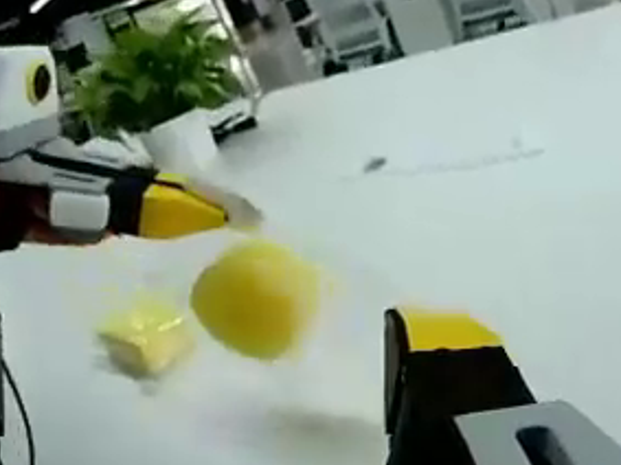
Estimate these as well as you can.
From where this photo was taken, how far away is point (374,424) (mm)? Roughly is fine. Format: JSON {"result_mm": 306}
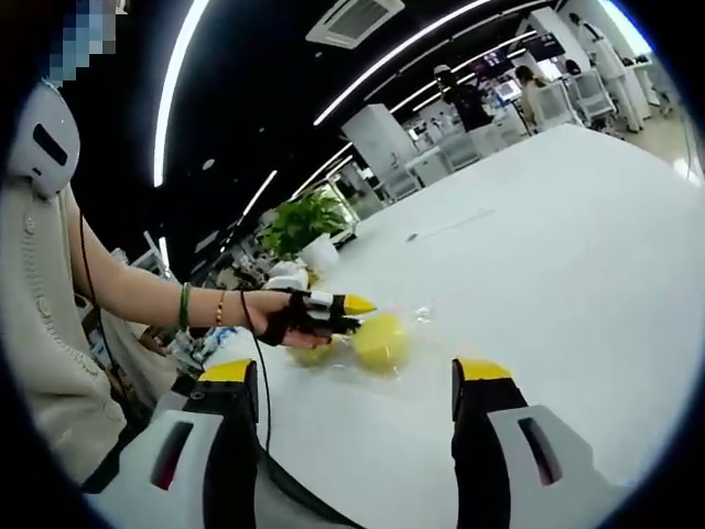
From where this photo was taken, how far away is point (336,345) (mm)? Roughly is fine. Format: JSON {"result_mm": 412}
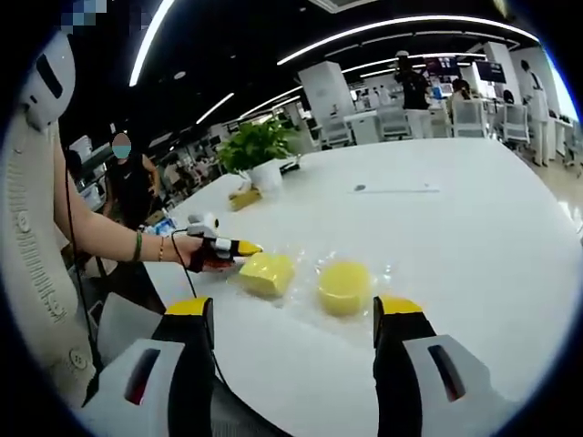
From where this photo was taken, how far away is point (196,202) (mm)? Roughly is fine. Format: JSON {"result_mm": 1335}
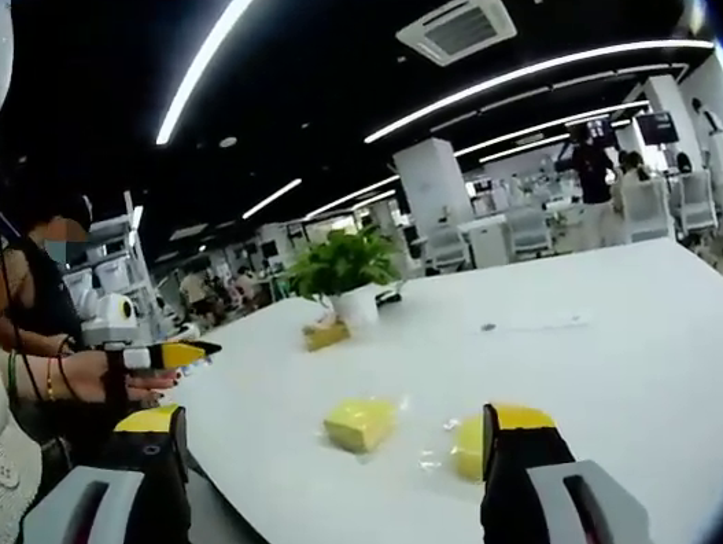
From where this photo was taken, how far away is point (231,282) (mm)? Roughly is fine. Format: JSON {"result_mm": 5321}
